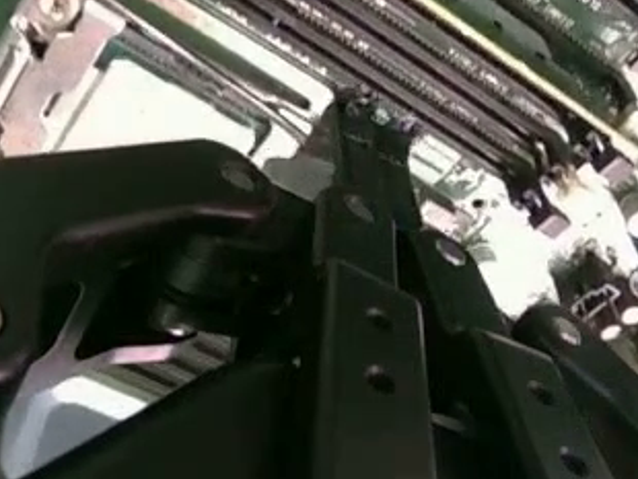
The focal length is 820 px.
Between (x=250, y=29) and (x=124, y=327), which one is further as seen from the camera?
(x=250, y=29)

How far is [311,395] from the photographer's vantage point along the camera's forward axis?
82mm

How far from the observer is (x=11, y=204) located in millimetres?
87

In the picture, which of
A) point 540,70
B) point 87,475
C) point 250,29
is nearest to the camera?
point 87,475

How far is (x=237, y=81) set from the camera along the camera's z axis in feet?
0.62

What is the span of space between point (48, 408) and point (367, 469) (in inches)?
7.85

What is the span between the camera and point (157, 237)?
0.331ft

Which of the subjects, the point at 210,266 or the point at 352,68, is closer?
the point at 210,266

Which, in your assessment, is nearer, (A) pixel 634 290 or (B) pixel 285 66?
(B) pixel 285 66

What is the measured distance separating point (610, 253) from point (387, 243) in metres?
0.13

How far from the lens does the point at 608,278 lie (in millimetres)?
219

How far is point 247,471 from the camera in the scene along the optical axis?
7.7 cm

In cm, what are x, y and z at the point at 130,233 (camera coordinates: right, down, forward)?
(-2.2, -0.1, 9.6)

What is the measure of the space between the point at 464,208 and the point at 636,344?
0.223 ft

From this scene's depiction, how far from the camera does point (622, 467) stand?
10.4cm

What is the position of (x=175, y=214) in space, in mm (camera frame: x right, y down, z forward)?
(-18, -3, 101)

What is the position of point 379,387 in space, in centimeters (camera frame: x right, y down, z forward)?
(0.6, 1.5, 8.7)

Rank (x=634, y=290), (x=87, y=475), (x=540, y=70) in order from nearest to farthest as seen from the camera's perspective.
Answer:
(x=87, y=475)
(x=540, y=70)
(x=634, y=290)

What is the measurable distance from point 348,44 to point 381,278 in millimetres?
90

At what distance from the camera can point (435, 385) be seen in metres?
0.11

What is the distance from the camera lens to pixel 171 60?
0.601 ft

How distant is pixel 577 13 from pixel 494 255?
69mm

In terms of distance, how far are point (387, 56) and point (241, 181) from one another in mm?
81
